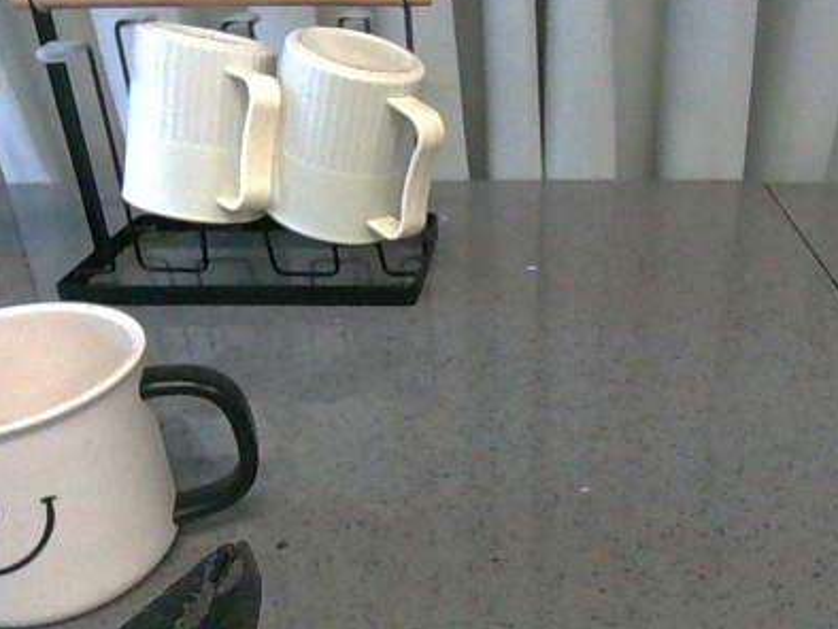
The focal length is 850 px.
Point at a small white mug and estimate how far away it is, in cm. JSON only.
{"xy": [205, 92], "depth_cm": 44.1}
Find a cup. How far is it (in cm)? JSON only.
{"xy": [3, 428], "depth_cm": 24.7}
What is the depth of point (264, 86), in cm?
43.3
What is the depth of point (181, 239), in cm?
60.4
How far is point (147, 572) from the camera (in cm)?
31.1
